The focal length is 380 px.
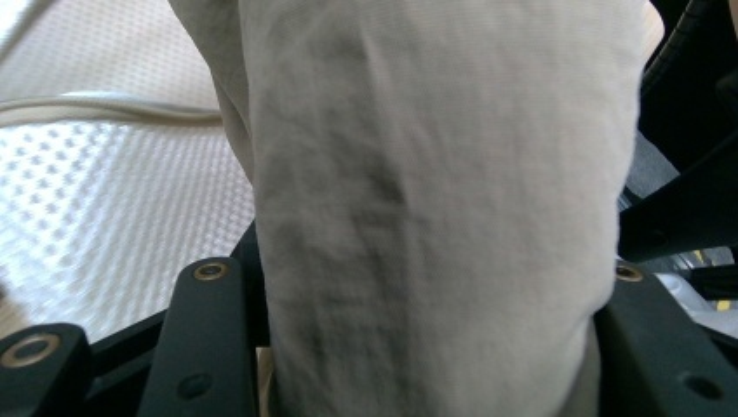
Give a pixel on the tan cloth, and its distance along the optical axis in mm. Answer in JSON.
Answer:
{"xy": [436, 200], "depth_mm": 54}

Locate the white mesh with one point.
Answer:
[105, 209]

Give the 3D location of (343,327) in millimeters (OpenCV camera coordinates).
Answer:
(-4, 19, 60)

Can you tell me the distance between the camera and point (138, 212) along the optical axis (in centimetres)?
15.9

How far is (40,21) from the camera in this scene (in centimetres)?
16.5

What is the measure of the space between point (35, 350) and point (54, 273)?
10.5cm

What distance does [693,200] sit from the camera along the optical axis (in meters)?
0.337

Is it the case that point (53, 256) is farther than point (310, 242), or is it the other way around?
point (53, 256)

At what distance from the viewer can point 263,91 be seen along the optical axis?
0.203 feet

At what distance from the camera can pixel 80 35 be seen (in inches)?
6.67

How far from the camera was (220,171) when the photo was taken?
17.6 centimetres

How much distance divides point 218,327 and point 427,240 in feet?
0.129

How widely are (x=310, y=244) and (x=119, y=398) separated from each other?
4.6cm

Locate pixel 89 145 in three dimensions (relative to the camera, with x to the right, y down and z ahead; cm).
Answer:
(-11.8, -2.7, 15.9)

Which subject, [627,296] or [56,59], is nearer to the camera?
[627,296]

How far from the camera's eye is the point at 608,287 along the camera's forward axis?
6.5 cm

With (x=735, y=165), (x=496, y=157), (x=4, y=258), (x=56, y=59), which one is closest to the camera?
(x=496, y=157)

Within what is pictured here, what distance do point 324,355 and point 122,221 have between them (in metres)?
0.135

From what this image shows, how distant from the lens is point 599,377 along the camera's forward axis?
0.064 m
